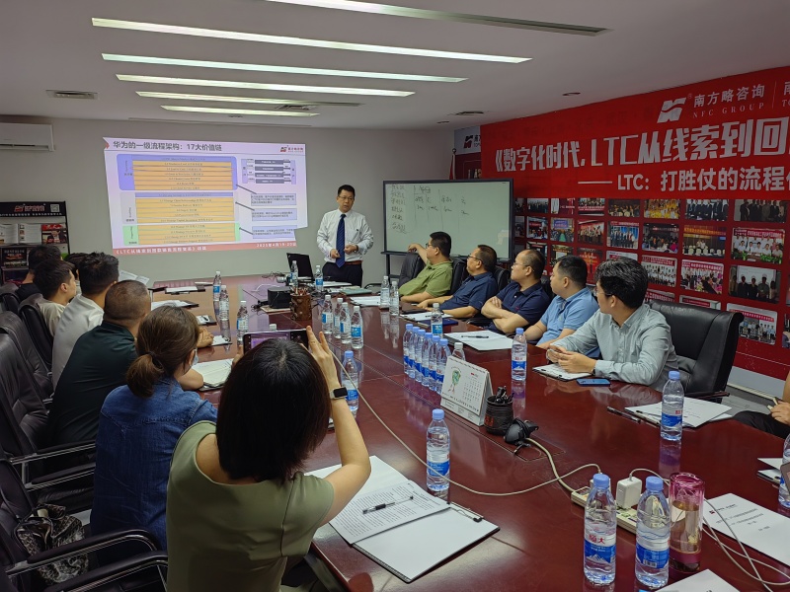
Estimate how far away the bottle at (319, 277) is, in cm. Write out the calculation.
Edges: (319, 265), (319, 293)
Physical size ≈ 24.4 cm
Size in pixels = 293 − 265 = 28 px
Focal length ≈ 620 px
Depth = focal length × physical size / size in pixels = 620 × 24.4 / 28 = 540.3 cm
